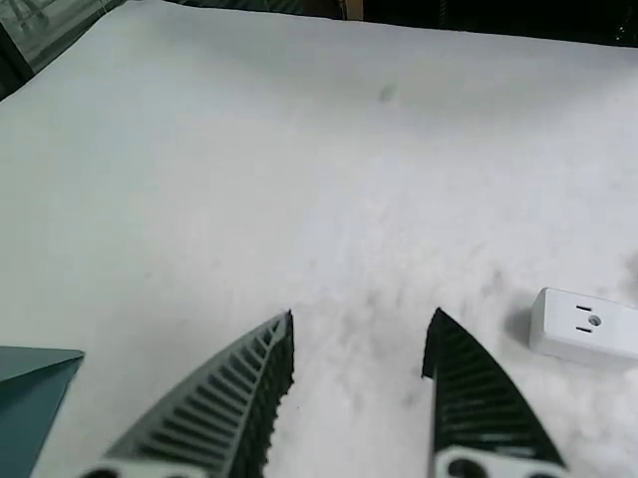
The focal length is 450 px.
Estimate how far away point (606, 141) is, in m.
0.32
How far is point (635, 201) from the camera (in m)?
0.29
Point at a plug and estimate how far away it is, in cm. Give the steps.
Location: (576, 328)
Opposite edges: (579, 362), (593, 297)
Size in the image = sqrt((593 - 579)^2 + (362 - 297)^2) = 66 px
Real size: about 3.3 cm
Distance = focal length * real size / size in the image = 450 * 3.3 / 66 = 22.5 cm
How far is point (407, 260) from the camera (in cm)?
27.5
